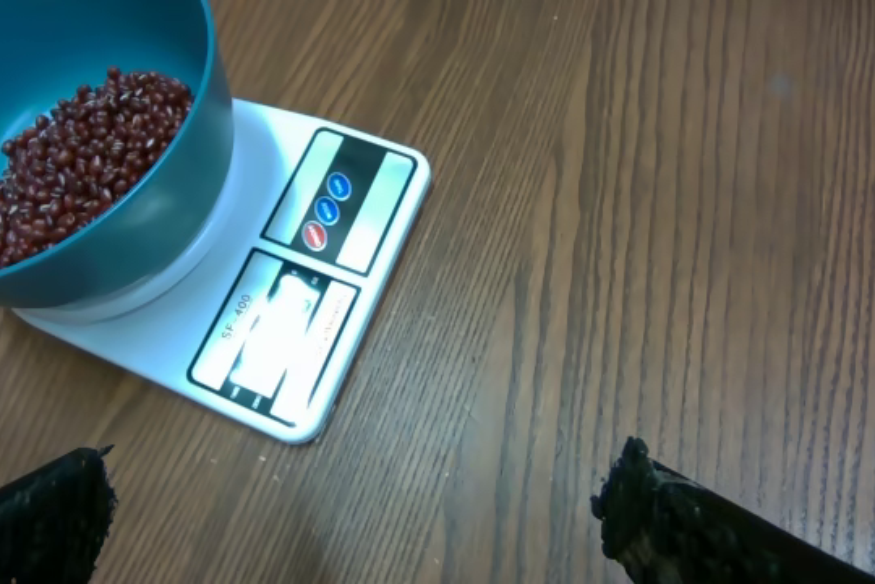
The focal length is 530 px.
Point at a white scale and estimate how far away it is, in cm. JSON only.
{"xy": [239, 326], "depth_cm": 23.6}
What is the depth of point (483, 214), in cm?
25.8
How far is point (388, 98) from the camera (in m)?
0.30
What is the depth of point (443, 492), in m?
0.21
